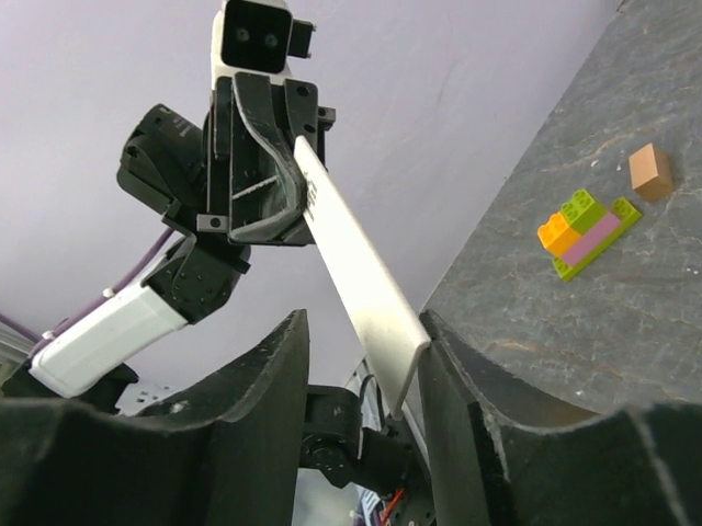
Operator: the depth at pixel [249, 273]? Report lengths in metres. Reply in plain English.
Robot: The camera is separated from pixel [249, 273] by 0.791 m.
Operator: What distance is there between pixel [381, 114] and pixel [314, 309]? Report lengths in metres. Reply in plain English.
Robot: The estimated distance from pixel [314, 309] to pixel [381, 114] is 0.343 m.
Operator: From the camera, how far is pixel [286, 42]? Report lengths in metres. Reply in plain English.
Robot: Seen from the camera, pixel [286, 42] lies at a depth of 0.308 m.
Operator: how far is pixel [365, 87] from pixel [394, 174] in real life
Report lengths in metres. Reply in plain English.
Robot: The distance of pixel [394, 174] from pixel [365, 87] is about 0.144 m.
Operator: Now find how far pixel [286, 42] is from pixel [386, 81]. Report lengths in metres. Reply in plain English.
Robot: The estimated distance from pixel [286, 42] to pixel [386, 81] is 0.466 m.
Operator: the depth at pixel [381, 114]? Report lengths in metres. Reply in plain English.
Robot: From the viewpoint of this photo, pixel [381, 114] is 0.752 m away.
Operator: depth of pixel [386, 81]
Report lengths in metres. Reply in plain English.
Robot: Along the camera's viewing axis, pixel [386, 81] is 0.741 m out.
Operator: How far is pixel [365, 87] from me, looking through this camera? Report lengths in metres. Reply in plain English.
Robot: From the viewpoint of this photo, pixel [365, 87] is 0.739 m away.
